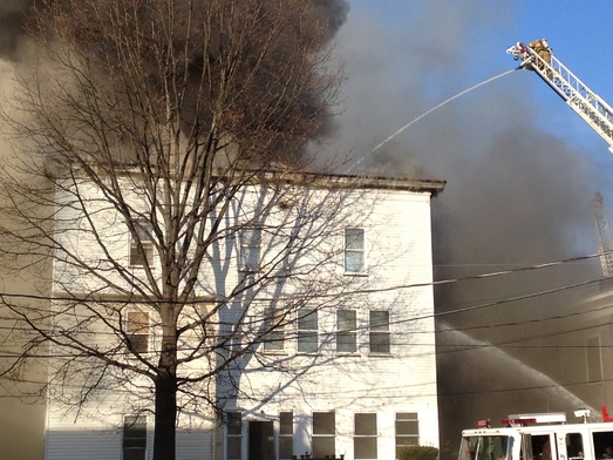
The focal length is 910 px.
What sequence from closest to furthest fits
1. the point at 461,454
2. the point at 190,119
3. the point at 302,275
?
the point at 461,454 → the point at 190,119 → the point at 302,275

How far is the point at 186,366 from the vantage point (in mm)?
21364

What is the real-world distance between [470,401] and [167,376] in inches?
540

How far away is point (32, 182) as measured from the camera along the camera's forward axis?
720 inches

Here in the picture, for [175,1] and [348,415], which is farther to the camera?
[348,415]

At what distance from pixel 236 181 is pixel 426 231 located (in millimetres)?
6919

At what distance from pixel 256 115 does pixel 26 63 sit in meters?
7.00

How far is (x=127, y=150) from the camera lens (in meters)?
18.4

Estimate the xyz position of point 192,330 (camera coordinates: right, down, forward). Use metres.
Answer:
(-2.53, 2.23, 20.54)

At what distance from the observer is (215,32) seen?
695 inches

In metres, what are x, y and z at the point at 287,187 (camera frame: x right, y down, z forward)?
(-0.41, -0.94, 20.07)

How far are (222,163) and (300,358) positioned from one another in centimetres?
511

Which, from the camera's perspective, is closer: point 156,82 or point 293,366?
point 156,82

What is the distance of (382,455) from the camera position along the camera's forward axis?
2234cm

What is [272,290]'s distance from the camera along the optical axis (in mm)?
22137

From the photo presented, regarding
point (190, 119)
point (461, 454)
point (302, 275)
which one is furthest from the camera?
point (302, 275)

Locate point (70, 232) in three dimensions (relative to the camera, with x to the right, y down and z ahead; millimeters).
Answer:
(-5467, 65, 21453)

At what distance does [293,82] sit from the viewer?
1836 centimetres

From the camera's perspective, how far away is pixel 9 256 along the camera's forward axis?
807 inches

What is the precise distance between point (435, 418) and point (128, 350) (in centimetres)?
912

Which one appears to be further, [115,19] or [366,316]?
[366,316]

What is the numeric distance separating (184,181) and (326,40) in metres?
4.65

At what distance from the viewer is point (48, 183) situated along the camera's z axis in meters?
18.5
